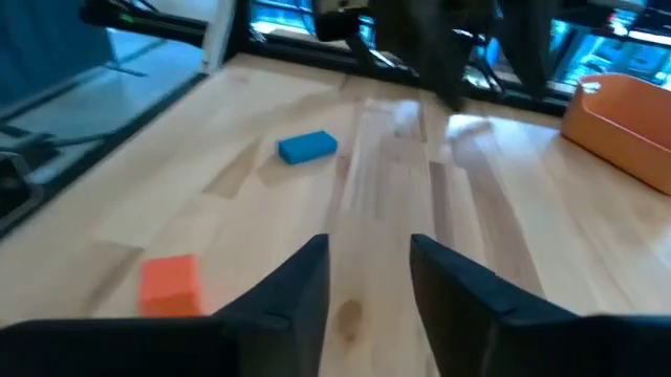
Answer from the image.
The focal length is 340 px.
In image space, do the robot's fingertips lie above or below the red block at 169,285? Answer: The robot's fingertips appear above the red block at 169,285 in the camera image.
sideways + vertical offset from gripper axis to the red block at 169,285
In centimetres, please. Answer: You'd move 11.3 centimetres left and 6.8 centimetres down.
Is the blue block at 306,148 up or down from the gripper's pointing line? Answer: It's down.
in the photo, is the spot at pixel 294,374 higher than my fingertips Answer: No.
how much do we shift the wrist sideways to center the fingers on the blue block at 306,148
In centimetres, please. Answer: Looks like 4.9 centimetres left.
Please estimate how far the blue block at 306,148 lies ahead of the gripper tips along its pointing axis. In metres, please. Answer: 0.257 metres in the pointing direction.
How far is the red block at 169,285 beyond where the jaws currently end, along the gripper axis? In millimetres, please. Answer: Still 72 millimetres.
